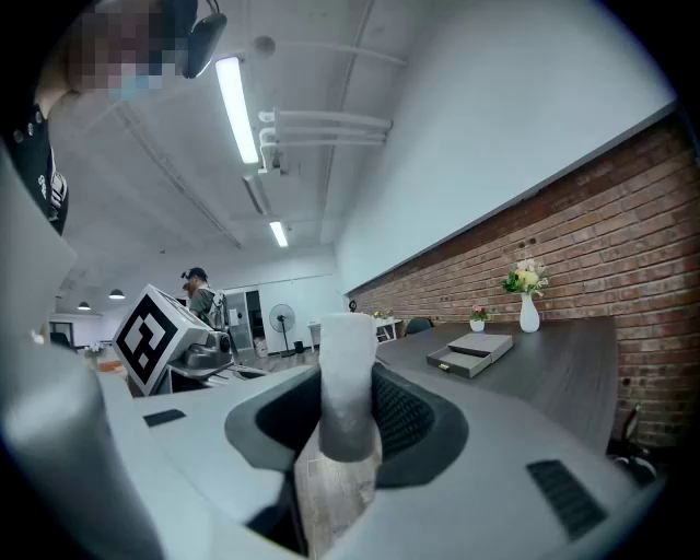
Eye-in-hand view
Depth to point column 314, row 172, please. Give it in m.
2.27 m
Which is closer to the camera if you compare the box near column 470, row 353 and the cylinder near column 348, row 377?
the cylinder
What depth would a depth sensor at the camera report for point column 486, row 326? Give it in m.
0.88 m
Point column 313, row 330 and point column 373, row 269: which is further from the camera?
point column 313, row 330
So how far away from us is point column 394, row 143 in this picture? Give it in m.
1.36 m
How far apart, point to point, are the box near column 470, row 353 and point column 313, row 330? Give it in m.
4.24 m
